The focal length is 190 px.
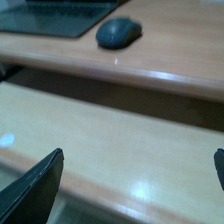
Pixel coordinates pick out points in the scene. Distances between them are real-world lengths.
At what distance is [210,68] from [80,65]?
0.601ft

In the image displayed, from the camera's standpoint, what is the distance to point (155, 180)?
0.215m

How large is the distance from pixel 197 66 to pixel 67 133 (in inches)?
8.25

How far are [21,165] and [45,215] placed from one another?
184 millimetres

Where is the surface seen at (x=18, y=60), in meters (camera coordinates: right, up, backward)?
(-0.160, 0.089, -0.328)

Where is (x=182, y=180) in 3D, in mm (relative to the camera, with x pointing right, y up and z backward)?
(83, -81, -211)

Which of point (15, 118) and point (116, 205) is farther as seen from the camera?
point (15, 118)

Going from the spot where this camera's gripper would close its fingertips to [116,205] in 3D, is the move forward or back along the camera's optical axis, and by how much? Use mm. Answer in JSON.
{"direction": "forward", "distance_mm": 97}

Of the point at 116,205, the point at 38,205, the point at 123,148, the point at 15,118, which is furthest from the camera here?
the point at 15,118

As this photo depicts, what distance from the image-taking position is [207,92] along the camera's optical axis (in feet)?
0.738

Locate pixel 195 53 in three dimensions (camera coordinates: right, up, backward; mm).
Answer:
(126, 89, -274)

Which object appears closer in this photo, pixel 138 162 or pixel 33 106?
pixel 138 162

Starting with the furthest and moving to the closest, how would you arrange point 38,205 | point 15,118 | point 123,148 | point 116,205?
point 15,118 → point 123,148 → point 116,205 → point 38,205

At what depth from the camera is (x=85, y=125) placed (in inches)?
11.58

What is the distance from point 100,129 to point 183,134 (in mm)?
123

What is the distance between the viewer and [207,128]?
26.7 cm

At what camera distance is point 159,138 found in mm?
262

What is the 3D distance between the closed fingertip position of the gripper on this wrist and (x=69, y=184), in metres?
0.148

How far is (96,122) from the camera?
29.8cm

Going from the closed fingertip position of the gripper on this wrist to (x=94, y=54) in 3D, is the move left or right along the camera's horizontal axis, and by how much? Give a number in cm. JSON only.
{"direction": "left", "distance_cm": 4.0}

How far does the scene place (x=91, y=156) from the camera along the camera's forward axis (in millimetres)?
249

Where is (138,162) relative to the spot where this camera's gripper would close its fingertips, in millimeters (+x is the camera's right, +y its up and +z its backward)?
(20, -41, -137)

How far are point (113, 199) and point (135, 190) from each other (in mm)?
26

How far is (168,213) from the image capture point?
0.605ft

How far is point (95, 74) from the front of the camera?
10.96 inches

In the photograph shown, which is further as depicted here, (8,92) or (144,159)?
(8,92)

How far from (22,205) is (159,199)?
168 millimetres
